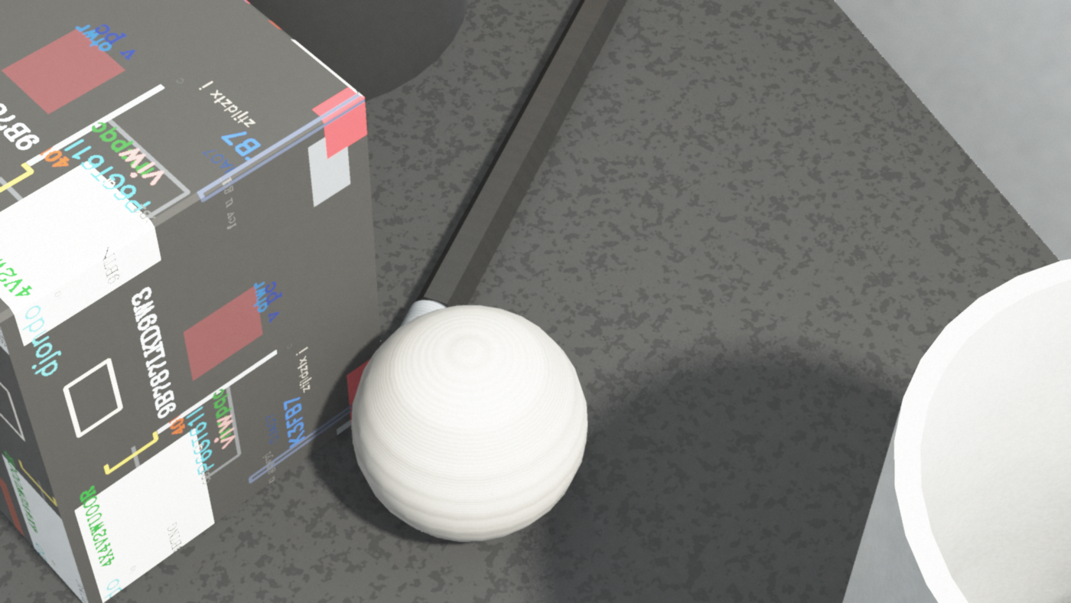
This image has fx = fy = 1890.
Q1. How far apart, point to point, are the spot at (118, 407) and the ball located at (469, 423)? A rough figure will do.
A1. 5 cm

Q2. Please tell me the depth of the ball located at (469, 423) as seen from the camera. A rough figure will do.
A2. 30 cm

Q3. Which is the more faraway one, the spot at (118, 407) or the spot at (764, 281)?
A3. the spot at (764, 281)

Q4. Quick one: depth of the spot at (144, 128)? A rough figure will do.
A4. 28 cm

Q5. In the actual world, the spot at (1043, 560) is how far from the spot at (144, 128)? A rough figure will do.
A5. 15 cm

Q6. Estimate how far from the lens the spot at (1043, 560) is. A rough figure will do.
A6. 30 cm

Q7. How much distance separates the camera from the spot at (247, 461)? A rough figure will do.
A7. 32 cm

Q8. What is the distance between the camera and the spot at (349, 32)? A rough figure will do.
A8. 38 cm

